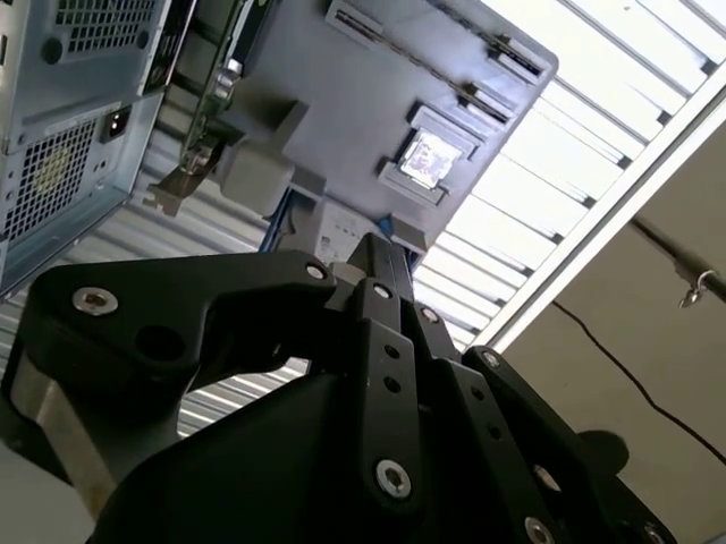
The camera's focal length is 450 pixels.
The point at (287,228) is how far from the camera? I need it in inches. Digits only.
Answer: 11.6
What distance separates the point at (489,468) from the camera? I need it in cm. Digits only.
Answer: 7.1
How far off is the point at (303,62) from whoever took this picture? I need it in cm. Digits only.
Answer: 31.3
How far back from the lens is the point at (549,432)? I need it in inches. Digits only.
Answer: 3.8
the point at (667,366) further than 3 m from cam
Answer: no
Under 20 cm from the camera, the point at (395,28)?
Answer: no
